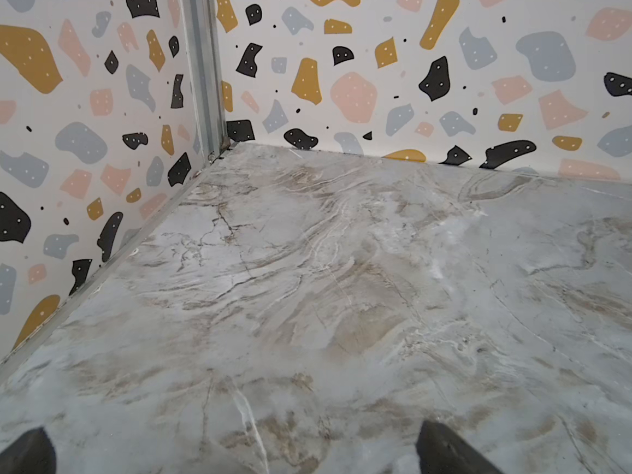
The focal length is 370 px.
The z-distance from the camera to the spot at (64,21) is 29.1 cm.
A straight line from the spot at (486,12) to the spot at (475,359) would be 34.0 cm long.
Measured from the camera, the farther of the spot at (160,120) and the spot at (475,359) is the spot at (160,120).
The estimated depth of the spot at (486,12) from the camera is 42.7 cm.
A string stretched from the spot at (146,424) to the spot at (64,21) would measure 32.2 cm.
